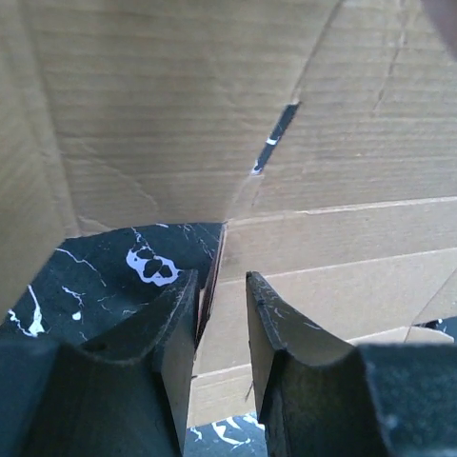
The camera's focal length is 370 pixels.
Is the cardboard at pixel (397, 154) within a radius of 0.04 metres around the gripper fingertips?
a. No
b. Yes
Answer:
a
